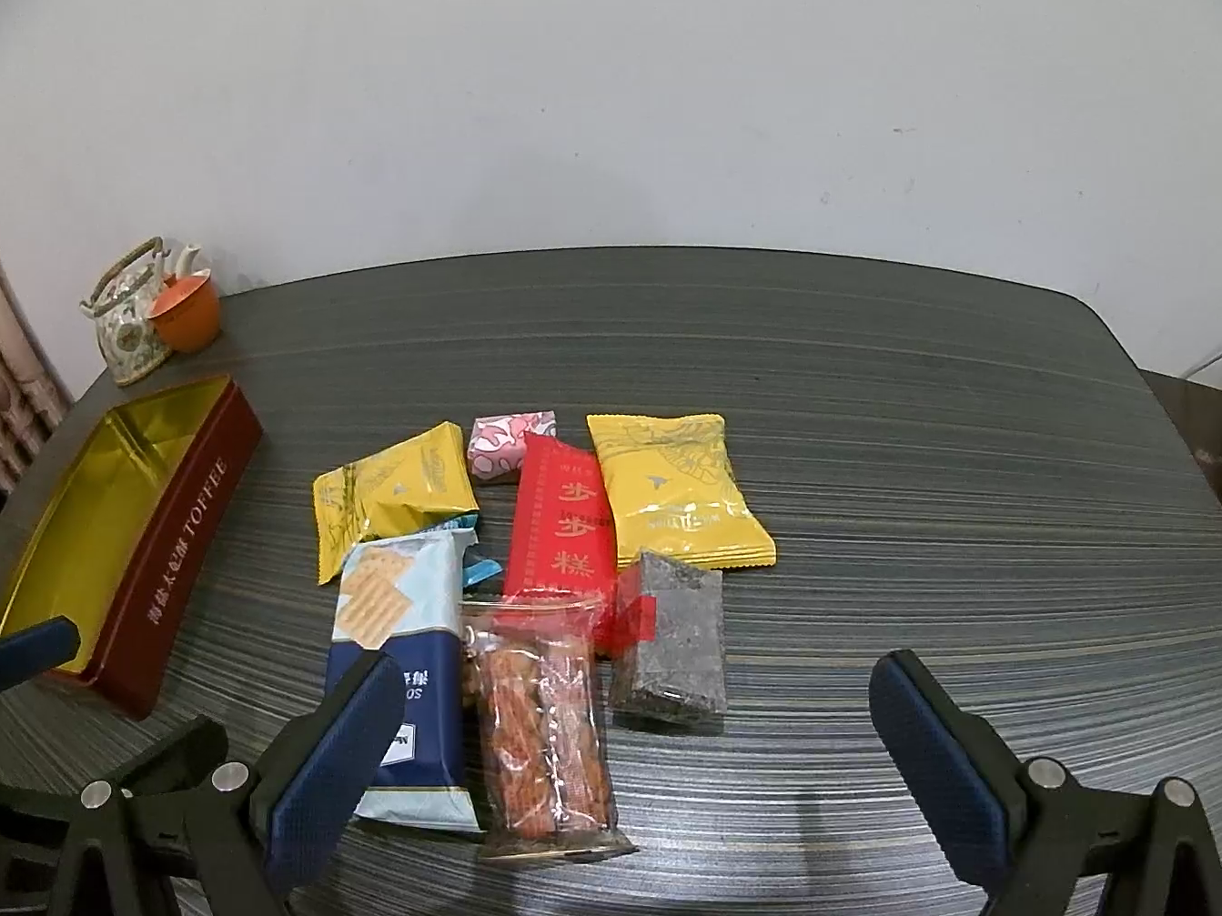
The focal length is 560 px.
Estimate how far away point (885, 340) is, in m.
0.356
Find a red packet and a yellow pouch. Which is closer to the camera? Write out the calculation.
Red packet: at (560, 550), depth: about 22.9 cm
Yellow pouch: at (404, 488), depth: about 26.4 cm
Depths: 22.9 < 26.4
Answer: red packet
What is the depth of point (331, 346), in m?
0.409
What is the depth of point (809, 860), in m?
0.161
